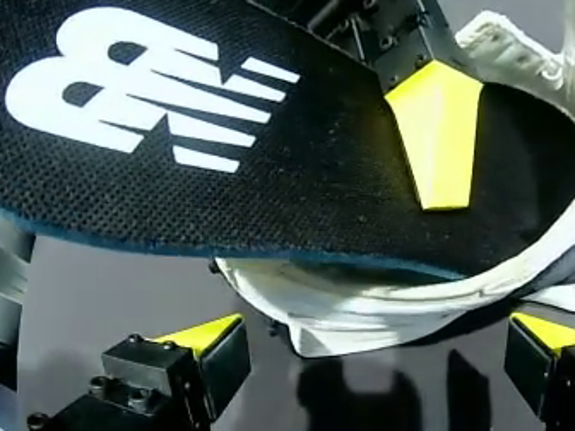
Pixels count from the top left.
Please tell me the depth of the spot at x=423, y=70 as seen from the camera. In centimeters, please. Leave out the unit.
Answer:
8.4
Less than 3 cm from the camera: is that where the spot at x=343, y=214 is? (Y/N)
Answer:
N
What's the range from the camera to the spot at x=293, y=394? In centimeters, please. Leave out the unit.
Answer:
17.8
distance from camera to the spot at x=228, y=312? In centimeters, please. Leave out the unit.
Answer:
20.9
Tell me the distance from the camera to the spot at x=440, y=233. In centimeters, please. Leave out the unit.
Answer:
8.9
